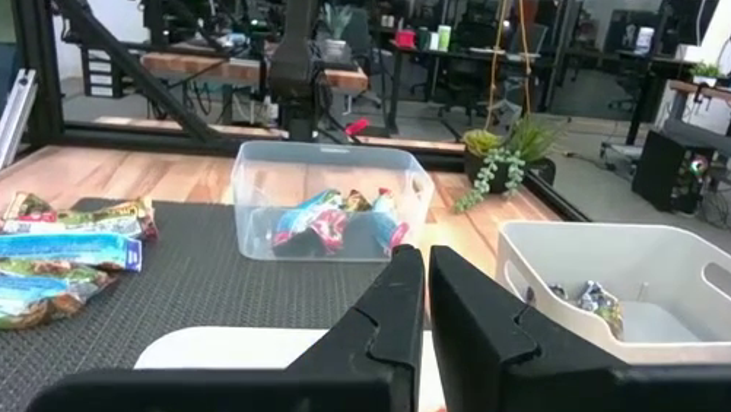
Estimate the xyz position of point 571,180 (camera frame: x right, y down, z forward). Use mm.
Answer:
(1477, -183, 3316)

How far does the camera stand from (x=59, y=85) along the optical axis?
2.248 feet

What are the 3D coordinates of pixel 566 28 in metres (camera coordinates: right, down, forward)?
(1.758, -1.545, 3.990)

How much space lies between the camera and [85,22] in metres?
0.663

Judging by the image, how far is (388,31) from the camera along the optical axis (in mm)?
3794

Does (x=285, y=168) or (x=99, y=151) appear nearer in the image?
(x=285, y=168)

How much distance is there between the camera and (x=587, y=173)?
3.516 meters

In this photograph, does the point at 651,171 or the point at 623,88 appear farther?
the point at 623,88

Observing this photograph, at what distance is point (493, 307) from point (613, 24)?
4.695m

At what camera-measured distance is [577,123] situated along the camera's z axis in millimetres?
4273

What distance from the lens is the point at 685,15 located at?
3242mm

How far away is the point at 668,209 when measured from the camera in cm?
290.0

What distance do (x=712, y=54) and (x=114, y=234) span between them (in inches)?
175.07

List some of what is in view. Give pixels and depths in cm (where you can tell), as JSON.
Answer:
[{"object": "clear bin", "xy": [331, 200]}, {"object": "table", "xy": [474, 234], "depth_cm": 57.0}]

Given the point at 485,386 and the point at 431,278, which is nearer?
the point at 485,386

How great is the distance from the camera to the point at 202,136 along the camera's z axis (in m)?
0.744

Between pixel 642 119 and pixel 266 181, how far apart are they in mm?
4029

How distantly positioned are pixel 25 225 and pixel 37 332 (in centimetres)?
13.3
